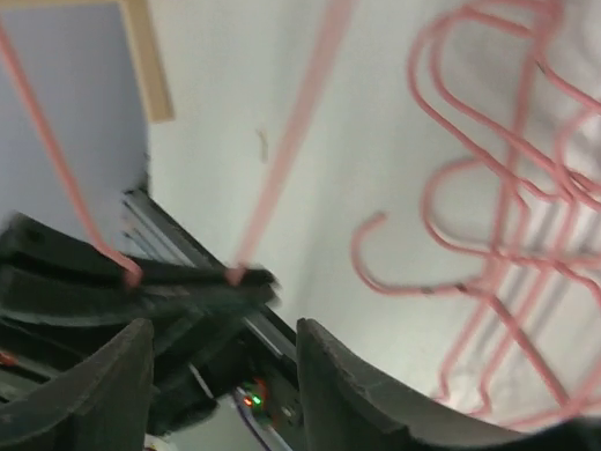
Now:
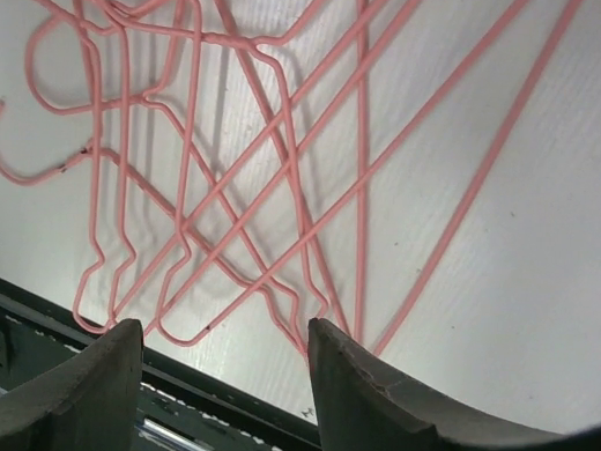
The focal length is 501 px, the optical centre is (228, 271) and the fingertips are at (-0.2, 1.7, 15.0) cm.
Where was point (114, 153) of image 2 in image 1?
[502, 306]
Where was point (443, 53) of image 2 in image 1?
out of view
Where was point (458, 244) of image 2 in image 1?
out of view
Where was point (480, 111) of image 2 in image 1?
out of view
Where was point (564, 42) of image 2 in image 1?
out of view
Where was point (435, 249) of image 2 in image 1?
out of view
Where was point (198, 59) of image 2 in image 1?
out of view
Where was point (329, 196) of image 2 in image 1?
out of view
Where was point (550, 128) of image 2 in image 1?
out of view
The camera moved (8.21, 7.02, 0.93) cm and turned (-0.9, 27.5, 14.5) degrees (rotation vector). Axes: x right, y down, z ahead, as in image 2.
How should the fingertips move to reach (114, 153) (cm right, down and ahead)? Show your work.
Match in image 1: (502, 306)
Lens distortion: small
Without the rotation = (502, 306) rotated by (0.9, -27.5, -14.5) degrees = (240, 261)
Disparity in x = 240 − 114 = 126 px
Pixels from centre = 240 − 228 = 12 px
Depth = (focal length × move right − pixels from centre × move ahead) / disparity = (501 × 8.21 − 12 × 0.93) / 126 = (4113.21 − 11.16) / 126 = 4102.05 / 126 = 32.6 cm
Right of the camera = (x − centre x) × depth / focal length = (114 − 228) × 32.6 / 501 = -7.4 cm
Down from the camera = (y − centre y) × depth / focal length = (153 − 271) × 32.6 / 501 = -7.7 cm
Offset = (right, down, depth) − fingertips = (-7.4, -7.7, 32.6) − (-0.2, 1.7, 15.0) = (-7.2, -9.4, 17.6) cm
Is that point where the fingertips would close? no
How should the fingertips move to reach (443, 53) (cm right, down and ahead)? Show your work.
Match in image 1: out of view, so can't triangulate
Depth ≈ 23.1 cm
Right of the camera = (x − centre x) × depth / focal length = (443 − 228) × 23.1 / 501 = 9.9 cm
Down from the camera = (y − centre y) × depth / focal length = (53 − 271) × 23.1 / 501 = -10.1 cm
Offset = (right, down, depth) − fingertips = (9.9, -10.1, 23.1) − (-0.2, 1.7, 15.0) = (10.1, -11.8, 8.1) cm
Is that point where the fingertips would close? no
